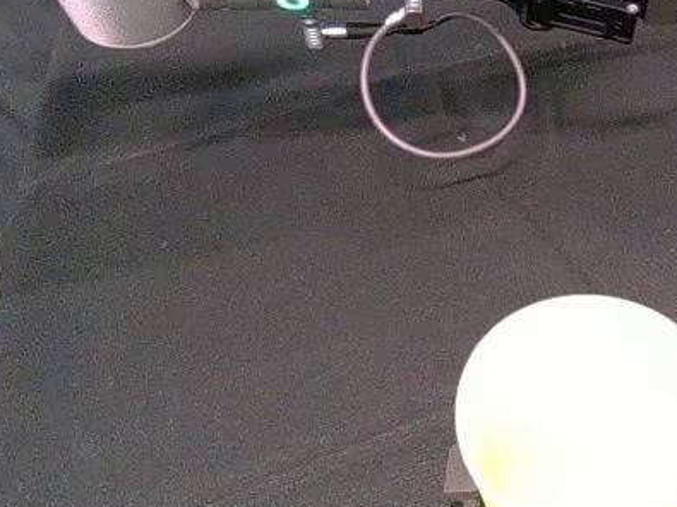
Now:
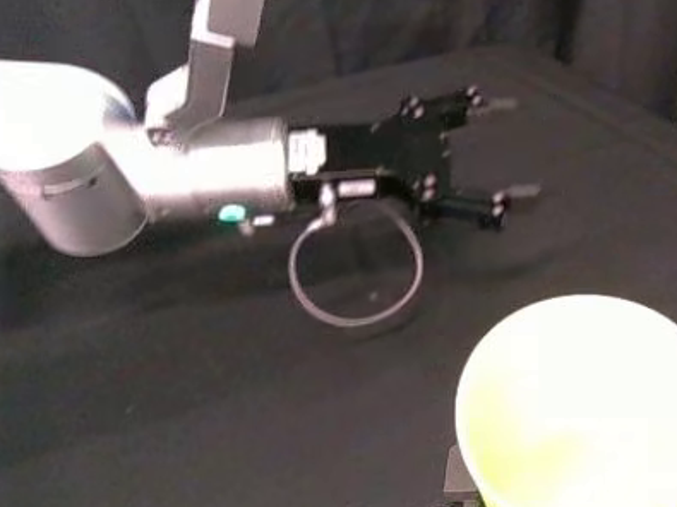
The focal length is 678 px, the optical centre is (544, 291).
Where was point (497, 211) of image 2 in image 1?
[632, 10]
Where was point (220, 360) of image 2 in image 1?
[275, 198]
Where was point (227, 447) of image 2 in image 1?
[273, 292]
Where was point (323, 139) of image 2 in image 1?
out of view
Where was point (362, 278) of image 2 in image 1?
[448, 121]
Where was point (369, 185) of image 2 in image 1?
out of view
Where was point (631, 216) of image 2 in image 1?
out of view
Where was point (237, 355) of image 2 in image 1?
[295, 194]
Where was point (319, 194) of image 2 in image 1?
out of view
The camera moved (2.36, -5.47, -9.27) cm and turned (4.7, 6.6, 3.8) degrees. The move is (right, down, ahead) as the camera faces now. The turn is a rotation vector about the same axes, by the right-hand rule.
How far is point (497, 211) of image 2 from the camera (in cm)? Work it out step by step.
Match in image 1: (632, 10)
Lens distortion: small
Corrected for the turn = (632, 10) rotated by (-4.7, -6.6, -3.8) degrees = (536, 72)
Disparity in y = 72 - 211 = -139 px
Pixels from centre = 72 - 291 = -219 px
Depth = (focal length · move down - pixels from centre · move ahead) / disparity = (678 · (-5.47) - (-219) · (-9.27)) / (-139) = (-3708.66 - 2030.13) / (-139) = -5738.79 / (-139) = 41.3 cm
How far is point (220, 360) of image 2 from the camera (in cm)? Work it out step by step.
Match in image 1: (275, 198)
Lens distortion: small
Corrected for the turn = (275, 198) rotated by (-4.7, -6.6, -3.8) degrees = (178, 272)
Disparity in y = 272 - 360 = -88 px
Pixels from centre = 272 - 291 = -19 px
Depth = (focal length · move down - pixels from centre · move ahead) / disparity = (678 · (-5.47) - (-19) · (-9.27)) / (-88) = (-3708.66 - 176.13) / (-88) = -3884.79 / (-88) = 44.1 cm
